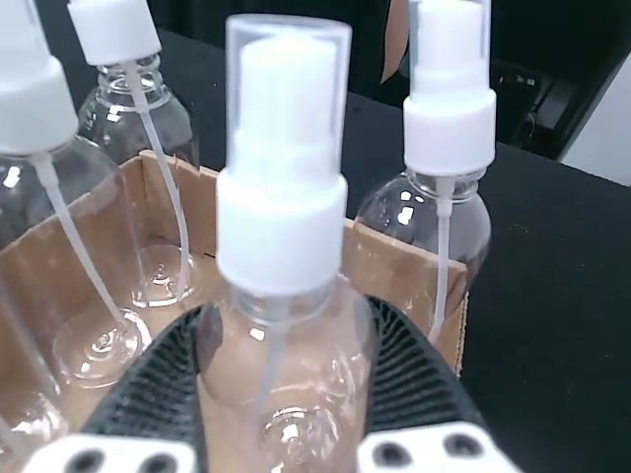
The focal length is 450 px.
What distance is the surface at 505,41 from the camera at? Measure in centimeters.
143.4 centimeters.
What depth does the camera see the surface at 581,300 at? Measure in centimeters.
23.6 centimeters.
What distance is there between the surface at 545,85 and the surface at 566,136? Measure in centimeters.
20.0 centimeters.
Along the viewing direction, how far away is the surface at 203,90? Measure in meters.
0.325 meters.
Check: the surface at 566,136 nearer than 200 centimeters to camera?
Yes.
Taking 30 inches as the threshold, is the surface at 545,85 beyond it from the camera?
Yes.
